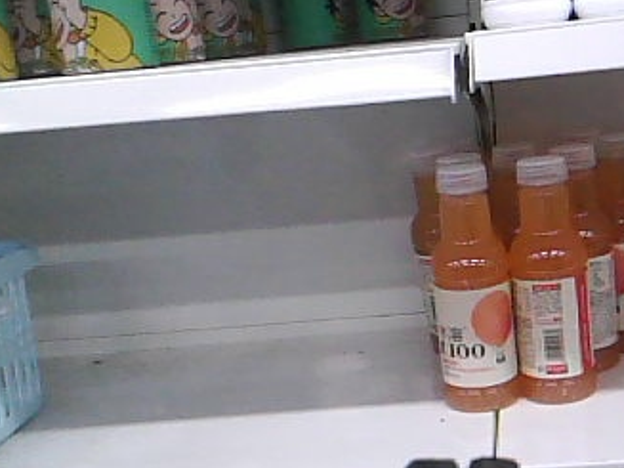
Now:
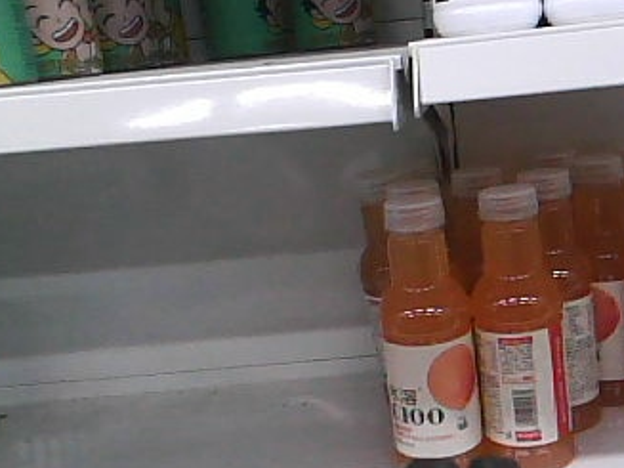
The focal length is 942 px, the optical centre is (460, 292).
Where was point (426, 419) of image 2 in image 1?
[470, 353]
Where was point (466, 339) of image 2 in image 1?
[505, 286]
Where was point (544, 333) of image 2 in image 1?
[571, 281]
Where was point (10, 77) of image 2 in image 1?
[141, 61]
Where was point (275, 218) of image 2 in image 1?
[336, 190]
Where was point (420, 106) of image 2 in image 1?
[474, 84]
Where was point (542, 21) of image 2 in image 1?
[572, 16]
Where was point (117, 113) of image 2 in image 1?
[233, 89]
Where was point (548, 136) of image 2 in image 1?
[576, 119]
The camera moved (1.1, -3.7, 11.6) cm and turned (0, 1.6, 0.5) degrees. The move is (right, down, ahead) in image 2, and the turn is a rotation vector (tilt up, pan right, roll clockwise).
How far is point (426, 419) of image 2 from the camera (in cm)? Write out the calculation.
Match in image 1: (470, 353)
Lens distortion: small
Without the rotation = (470, 353) rotated by (0, -1.6, -0.5) degrees = (444, 353)
Disparity in y = 353 - 419 = -66 px
Pixels from centre = 353 - 292 = 61 px
Depth = (focal length × move down - pixels from centre × move ahead) / disparity = (942 × (-3.7) - 61 × 11.6) / (-66) = (-3485.4 - 707.6) / (-66) = -4193 / (-66) = 63.5 cm
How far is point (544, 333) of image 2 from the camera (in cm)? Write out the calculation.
Match in image 1: (571, 281)
Lens distortion: small
Without the rotation = (571, 281) rotated by (0, -1.6, -0.5) degrees = (544, 280)
Disparity in y = 280 - 333 = -53 px
Pixels from centre = 280 - 292 = -12 px
Depth = (focal length × move down - pixels from centre × move ahead) / disparity = (942 × (-3.7) - (-12) × 11.6) / (-53) = (-3485.4 - (-139.2)) / (-53) = -3346.2 / (-53) = 63.1 cm
